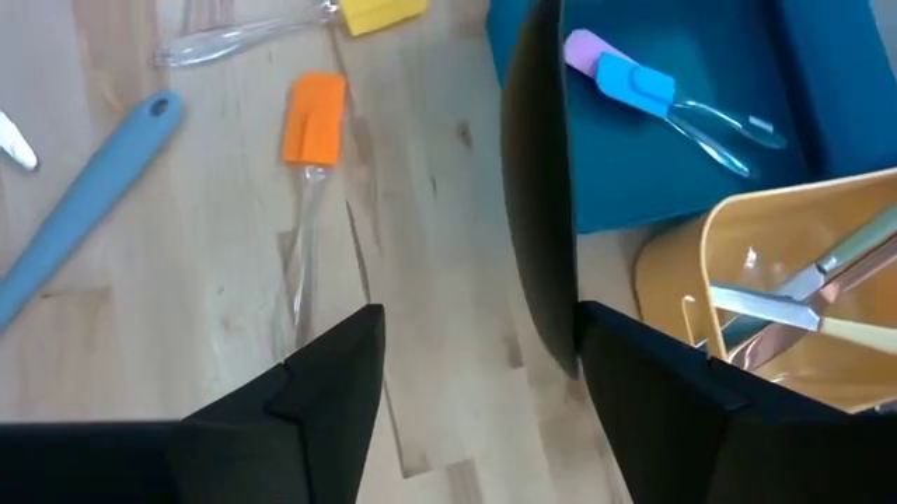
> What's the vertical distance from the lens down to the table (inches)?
~11 inches
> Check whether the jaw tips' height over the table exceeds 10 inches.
no
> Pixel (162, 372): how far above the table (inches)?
~0 inches
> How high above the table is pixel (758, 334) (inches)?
~1 inch
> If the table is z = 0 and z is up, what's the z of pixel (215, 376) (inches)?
~0 inches
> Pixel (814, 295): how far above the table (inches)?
~2 inches
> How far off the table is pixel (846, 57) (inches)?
~2 inches
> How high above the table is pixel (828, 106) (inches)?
~1 inch
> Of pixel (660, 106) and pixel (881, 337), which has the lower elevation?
pixel (660, 106)
